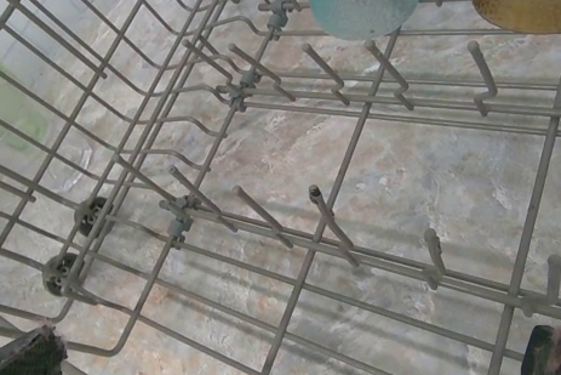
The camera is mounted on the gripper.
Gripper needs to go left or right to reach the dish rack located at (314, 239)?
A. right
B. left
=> A. right
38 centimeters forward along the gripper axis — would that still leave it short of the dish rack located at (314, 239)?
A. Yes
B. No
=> B. No
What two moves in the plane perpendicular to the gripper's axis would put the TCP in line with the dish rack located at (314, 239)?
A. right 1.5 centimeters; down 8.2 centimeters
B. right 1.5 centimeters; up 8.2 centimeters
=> A. right 1.5 centimeters; down 8.2 centimeters
